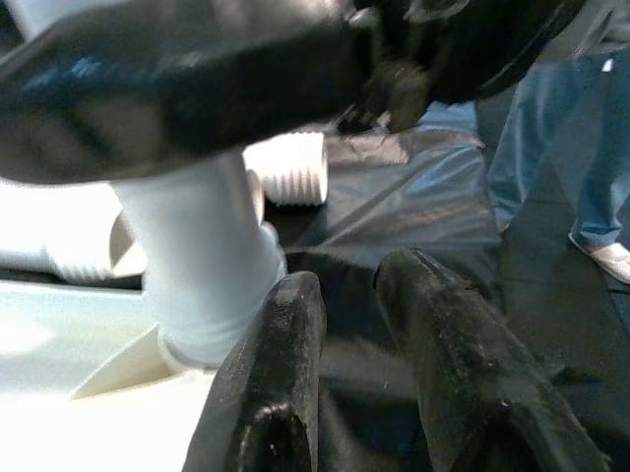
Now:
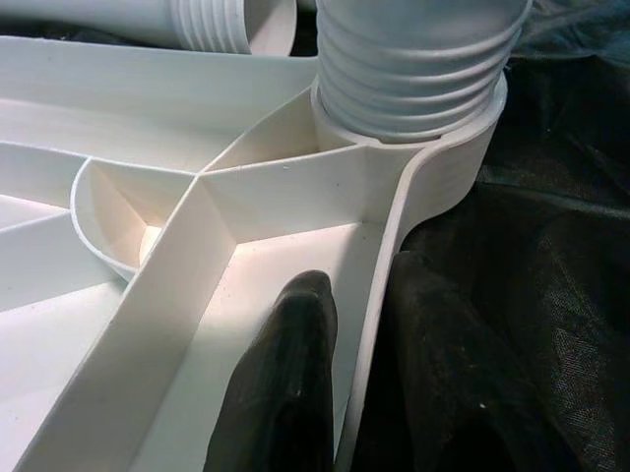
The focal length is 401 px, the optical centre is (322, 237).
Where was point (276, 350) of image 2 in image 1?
on the gripper
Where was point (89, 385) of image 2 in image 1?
out of view
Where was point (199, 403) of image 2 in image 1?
out of view
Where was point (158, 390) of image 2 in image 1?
out of view
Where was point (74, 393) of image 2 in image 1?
out of view
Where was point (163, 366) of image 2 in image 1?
out of view
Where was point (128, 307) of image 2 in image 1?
out of view
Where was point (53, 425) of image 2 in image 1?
out of view
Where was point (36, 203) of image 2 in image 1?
out of view
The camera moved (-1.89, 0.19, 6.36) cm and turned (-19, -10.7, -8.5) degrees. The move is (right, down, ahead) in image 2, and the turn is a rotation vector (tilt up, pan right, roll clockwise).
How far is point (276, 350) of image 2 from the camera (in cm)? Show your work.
In image 1: it moves with the camera, so can't triangulate
Depth ~ 6.6 cm
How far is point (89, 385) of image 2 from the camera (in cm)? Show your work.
In image 1: out of view, so can't triangulate
Depth ~ 8.4 cm
